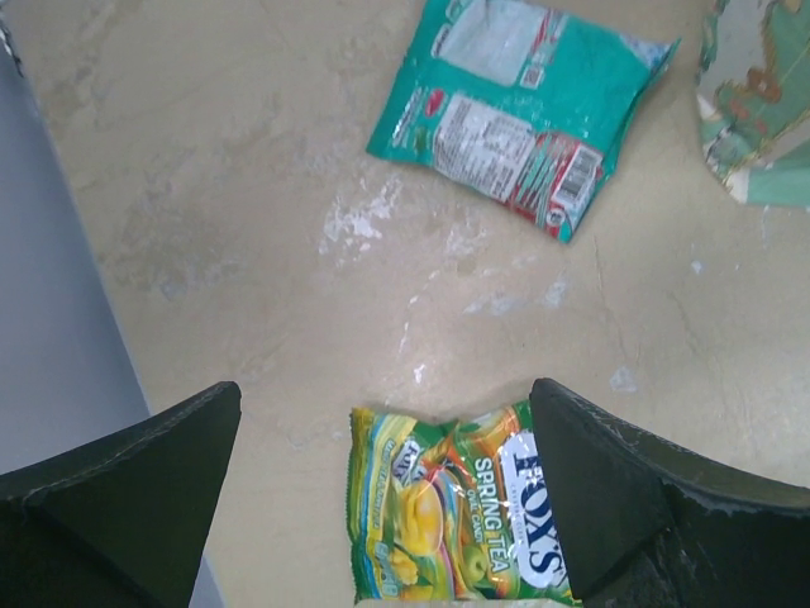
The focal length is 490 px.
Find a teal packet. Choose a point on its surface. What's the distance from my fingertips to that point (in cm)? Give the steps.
Where the fingertips would meet: pixel (384, 391), depth ≈ 14.8 cm
Teal packet: pixel (515, 95), depth ≈ 29.9 cm
Ahead = object depth − fingertip depth = 29.9 − 14.8 = 15.1 cm
Right of the fingertips ≈ 7.2 cm
Down from the fingertips ≈ -15.5 cm
Distance = √(ahead² + right² + down²) = √(15.1² + 7.2² + (-15.5)²) = 22.8 cm
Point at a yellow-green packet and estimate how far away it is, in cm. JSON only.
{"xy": [451, 522], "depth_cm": 30.8}
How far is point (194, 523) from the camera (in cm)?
11.5
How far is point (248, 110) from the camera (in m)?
0.383
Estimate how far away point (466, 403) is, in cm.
33.7
